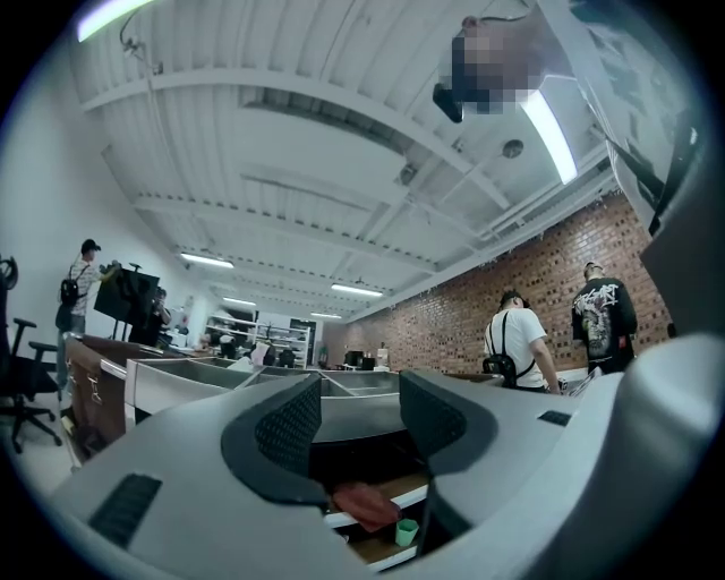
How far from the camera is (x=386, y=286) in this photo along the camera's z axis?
465.9 centimetres

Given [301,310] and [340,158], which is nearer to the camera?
[340,158]

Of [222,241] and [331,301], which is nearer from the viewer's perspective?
[222,241]

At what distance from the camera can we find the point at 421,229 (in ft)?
8.217

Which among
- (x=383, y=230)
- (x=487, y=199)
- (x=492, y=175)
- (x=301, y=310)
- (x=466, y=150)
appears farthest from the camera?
(x=301, y=310)

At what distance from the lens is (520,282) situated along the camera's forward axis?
183.6 cm

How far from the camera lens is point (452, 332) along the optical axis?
9.096 ft

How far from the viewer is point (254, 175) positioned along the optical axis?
1345 millimetres

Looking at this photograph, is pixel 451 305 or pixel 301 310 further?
pixel 301 310

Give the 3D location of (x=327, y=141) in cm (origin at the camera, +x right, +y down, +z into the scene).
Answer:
(-25.8, -115.2, 107.8)

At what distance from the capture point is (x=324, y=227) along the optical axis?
8.389 ft

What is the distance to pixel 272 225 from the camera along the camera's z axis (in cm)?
229.5

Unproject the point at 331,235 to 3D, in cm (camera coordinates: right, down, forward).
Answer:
(-47.6, -85.7, 264.5)

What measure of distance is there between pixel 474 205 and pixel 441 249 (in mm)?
1128

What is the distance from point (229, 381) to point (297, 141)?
159.4cm

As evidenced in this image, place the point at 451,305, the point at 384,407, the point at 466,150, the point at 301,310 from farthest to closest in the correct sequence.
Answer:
1. the point at 301,310
2. the point at 451,305
3. the point at 466,150
4. the point at 384,407

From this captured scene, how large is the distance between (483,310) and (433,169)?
213.8cm

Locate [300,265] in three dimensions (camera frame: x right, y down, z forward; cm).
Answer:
(-138.6, -52.5, 378.5)

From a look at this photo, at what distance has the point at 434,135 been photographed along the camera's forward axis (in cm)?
115.2

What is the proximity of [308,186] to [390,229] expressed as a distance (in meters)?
1.425

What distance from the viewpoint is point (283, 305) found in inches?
186.95

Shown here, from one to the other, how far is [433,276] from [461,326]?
125.3 cm

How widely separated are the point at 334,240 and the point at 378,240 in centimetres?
75.1
